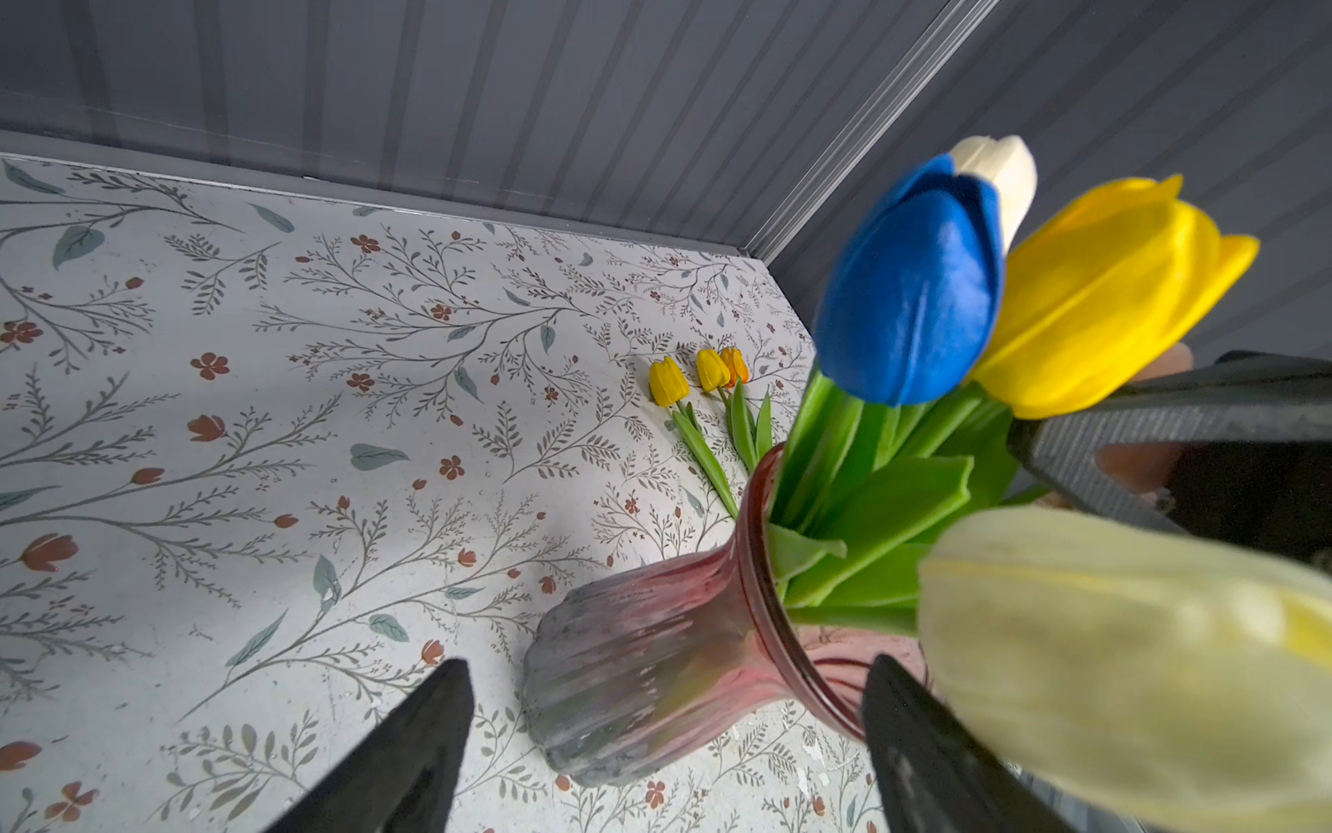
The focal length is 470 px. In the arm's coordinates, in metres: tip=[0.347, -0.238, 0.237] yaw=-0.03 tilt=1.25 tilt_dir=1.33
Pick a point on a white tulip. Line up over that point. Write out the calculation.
White tulip: pixel (1131, 654)
Where the gripper would land: (434, 785)
Error right in the picture ≈ 0.015 m
Error up in the picture ≈ -0.011 m, after correcting for the viewing angle (in raw pixels, the point is above the landing spot)
Picture right, in the arm's axes = (cos(yaw), sin(yaw)) = (cos(-0.03), sin(-0.03)) = (1.000, -0.030)
Picture up, in the arm's axes = (-sin(yaw), cos(yaw)) = (0.030, 1.000)
Move = error right × picture right + error up × picture up = 0.015 × (1.000, -0.030) + (-0.011) × (0.030, 1.000) = (0.015, -0.011) m
Target = tip + move = (0.347, -0.238) + (0.015, -0.011) = (0.362, -0.249) m
Distance to move = √(0.015² + (-0.011)²) = 0.019 m
Already lined up (within 0.02 m)? 0.019 < 0.02, so yes
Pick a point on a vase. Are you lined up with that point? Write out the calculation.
Vase: pixel (673, 643)
Where the gripper would land: (434, 785)
Error right in the picture ≈ 0.057 m
Error up in the picture ≈ 0.038 m
Picture right, in the arm's axes = (cos(yaw), sin(yaw)) = (cos(-0.03), sin(-0.03)) = (1.000, -0.030)
Picture up, in the arm's axes = (-sin(yaw), cos(yaw)) = (0.030, 1.000)
Move = error right × picture right + error up × picture up = 0.057 × (1.000, -0.030) + 0.038 × (0.030, 1.000) = (0.058, 0.036) m
Target = tip + move = (0.347, -0.238) + (0.058, 0.036) = (0.405, -0.202) m
Distance to move = √(0.058² + 0.036²) = 0.068 m
Lined up (within 0.02 m)? 0.068 ≥ 0.02, so no
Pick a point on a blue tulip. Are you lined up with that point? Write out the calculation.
Blue tulip: pixel (909, 310)
Where the gripper would land: (434, 785)
Error right in the picture ≈ 0.008 m
Error up in the picture ≈ 0.042 m
Picture right, in the arm's axes = (cos(yaw), sin(yaw)) = (cos(-0.03), sin(-0.03)) = (1.000, -0.030)
Picture up, in the arm's axes = (-sin(yaw), cos(yaw)) = (0.030, 1.000)
Move = error right × picture right + error up × picture up = 0.008 × (1.000, -0.030) + 0.042 × (0.030, 1.000) = (0.009, 0.042) m
Target = tip + move = (0.347, -0.238) + (0.009, 0.042) = (0.356, -0.196) m
Distance to move = √(0.009² + 0.042²) = 0.043 m
Lined up (within 0.02 m)? 0.043 ≥ 0.02, so no
